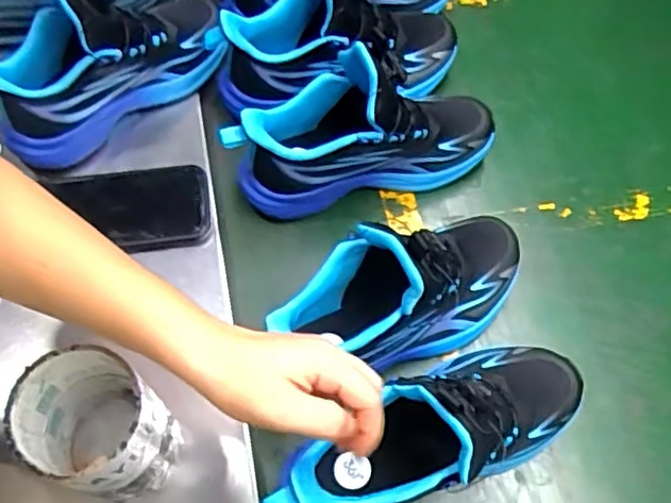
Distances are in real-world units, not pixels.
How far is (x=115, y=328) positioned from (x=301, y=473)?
6.04 inches

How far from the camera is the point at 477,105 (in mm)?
633

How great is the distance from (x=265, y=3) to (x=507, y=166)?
0.29 metres

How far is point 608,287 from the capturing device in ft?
1.97

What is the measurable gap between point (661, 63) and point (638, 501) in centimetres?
47.4

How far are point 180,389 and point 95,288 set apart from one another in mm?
206

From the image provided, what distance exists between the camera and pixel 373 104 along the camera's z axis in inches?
20.58

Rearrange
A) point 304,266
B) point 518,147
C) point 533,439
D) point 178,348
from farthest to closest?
1. point 518,147
2. point 304,266
3. point 533,439
4. point 178,348

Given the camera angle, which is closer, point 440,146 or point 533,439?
point 533,439

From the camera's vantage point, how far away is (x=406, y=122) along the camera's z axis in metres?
0.58

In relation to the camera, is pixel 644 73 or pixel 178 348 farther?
pixel 644 73

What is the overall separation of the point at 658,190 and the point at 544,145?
0.12m

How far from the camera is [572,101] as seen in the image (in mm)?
692

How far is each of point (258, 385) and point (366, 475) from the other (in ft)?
0.62

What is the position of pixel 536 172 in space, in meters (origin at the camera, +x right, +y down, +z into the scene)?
(0.199, -0.078, 0.650)

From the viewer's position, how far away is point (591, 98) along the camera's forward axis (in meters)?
0.70

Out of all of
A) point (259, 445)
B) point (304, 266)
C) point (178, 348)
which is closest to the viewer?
point (178, 348)

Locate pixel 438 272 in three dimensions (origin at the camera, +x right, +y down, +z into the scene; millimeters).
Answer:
(73, 15, 463)

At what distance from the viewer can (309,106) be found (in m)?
0.61

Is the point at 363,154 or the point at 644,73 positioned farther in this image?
the point at 644,73

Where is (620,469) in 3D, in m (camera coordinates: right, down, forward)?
(0.231, 0.177, 0.526)

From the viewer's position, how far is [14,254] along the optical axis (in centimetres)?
35.2

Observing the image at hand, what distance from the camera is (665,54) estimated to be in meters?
0.73
